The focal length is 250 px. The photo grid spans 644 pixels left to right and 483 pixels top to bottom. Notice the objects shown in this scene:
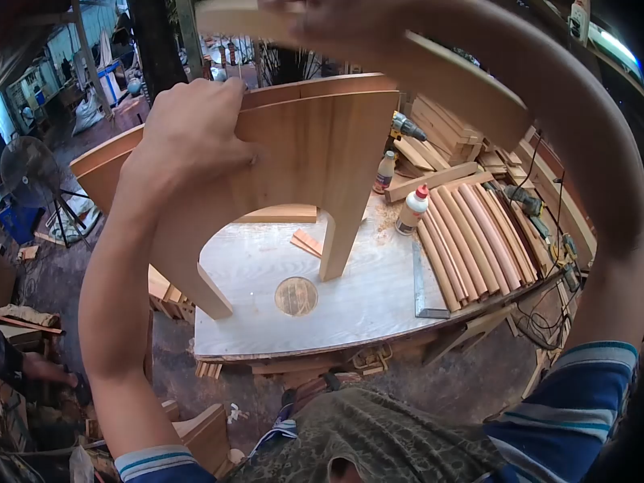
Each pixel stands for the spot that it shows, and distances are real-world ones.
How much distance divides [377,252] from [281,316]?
1.129 ft

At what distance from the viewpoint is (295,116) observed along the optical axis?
23.6 centimetres

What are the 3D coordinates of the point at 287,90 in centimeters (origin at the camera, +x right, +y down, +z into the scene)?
(-3.2, -15.2, 21.5)

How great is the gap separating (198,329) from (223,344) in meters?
0.08

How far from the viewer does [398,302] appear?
668 millimetres

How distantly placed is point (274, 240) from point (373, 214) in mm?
343

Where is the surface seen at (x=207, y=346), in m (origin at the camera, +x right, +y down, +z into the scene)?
(-0.292, 0.278, 0.553)

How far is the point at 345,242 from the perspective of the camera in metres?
0.53

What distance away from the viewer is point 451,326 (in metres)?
1.22

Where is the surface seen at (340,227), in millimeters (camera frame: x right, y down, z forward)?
(34, -27, 467)

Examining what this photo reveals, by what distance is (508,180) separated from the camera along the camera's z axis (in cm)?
103.2

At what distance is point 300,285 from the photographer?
68.4 centimetres

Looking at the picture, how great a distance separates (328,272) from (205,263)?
1.211 feet

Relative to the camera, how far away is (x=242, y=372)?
123.3cm

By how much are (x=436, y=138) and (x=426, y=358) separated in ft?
4.00

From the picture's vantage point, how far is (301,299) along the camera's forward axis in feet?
2.16

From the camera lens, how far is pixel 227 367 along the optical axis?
1.24m

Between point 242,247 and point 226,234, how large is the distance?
0.245ft
